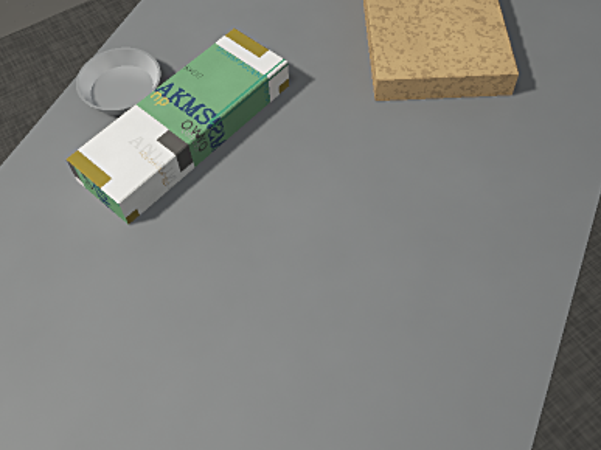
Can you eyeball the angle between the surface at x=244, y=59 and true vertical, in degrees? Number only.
90
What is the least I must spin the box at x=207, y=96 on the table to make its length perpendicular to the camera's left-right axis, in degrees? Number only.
44
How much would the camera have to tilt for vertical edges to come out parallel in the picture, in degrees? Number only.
59
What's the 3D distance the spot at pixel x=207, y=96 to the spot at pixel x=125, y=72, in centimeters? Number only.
8.5
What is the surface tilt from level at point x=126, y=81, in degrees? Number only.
0
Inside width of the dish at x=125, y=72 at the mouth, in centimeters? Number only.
5.6
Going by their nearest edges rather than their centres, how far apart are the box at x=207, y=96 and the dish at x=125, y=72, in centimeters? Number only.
0.7
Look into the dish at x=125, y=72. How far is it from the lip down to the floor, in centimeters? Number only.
1.1
